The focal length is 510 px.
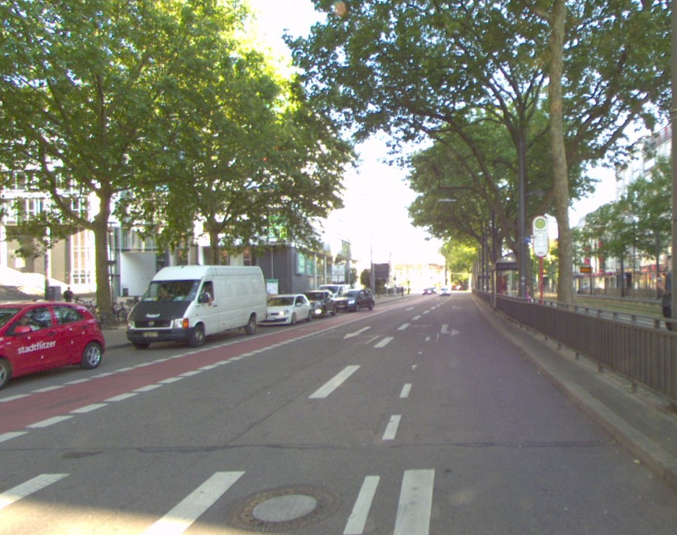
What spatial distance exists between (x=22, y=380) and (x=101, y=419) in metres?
3.45

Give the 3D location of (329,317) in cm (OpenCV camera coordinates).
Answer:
(-29, 300, 3053)

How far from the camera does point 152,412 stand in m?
7.90

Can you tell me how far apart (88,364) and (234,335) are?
30.5 feet

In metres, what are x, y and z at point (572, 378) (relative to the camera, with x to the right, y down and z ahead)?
(3.73, 1.77, 7.45)

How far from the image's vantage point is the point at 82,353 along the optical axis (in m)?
11.6

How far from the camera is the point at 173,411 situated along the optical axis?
778 centimetres

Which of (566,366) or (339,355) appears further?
(339,355)

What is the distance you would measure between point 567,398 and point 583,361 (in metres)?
1.86

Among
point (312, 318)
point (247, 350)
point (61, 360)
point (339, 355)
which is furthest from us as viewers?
point (312, 318)

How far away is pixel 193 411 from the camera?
7698 mm

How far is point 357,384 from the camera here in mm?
8853

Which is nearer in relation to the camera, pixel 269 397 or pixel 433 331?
pixel 269 397

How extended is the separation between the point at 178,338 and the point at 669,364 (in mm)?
12988

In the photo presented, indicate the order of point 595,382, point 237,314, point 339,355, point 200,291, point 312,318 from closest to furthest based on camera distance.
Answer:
point 595,382, point 339,355, point 200,291, point 237,314, point 312,318

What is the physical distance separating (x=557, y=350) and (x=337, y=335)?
9504 millimetres

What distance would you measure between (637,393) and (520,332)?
9525 millimetres

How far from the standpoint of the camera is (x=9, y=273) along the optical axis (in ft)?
213

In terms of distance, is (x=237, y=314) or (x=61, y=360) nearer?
(x=61, y=360)

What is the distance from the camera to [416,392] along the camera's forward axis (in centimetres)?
789

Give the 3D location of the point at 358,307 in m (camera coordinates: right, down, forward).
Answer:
(1.72, 2.83, 36.00)

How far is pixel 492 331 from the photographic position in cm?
1716

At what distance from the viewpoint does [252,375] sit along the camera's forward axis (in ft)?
34.5
